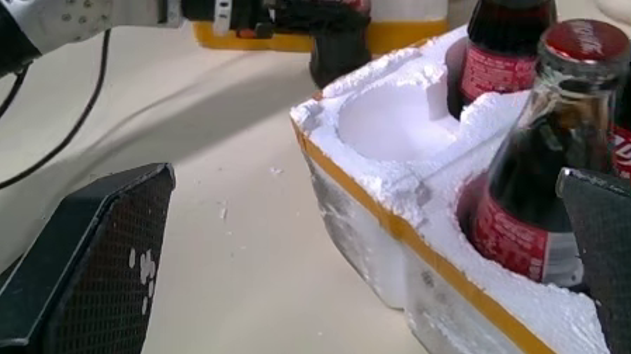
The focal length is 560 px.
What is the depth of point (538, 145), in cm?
20.6
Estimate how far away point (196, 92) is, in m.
0.526
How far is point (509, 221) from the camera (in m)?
0.220
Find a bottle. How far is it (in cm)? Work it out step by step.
Location: (522, 229)
Endpoints: (508, 135), (611, 163)
Size in pixels = √((611 − 508)² + (163 − 135)²) = 107 px
True size ≈ 3.9 cm
Depth = focal length × true size / size in pixels = 560 × 3.9 / 107 = 20.4 cm
